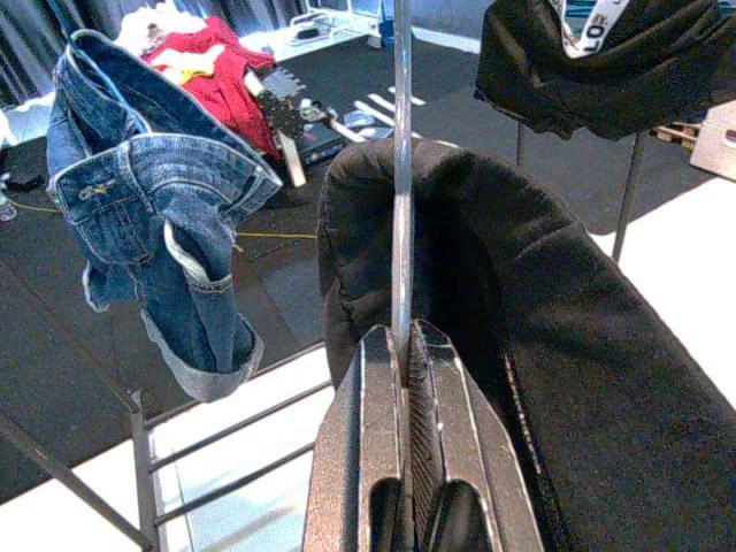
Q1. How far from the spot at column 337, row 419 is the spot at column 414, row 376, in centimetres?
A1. 2.0 centimetres

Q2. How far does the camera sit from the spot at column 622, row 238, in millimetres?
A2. 884 millimetres

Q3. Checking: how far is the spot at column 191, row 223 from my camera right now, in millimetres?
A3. 368 millimetres

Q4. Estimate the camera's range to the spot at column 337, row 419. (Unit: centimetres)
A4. 7.5 centimetres

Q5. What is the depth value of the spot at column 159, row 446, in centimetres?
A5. 98.5 centimetres

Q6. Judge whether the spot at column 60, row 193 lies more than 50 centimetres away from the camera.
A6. no

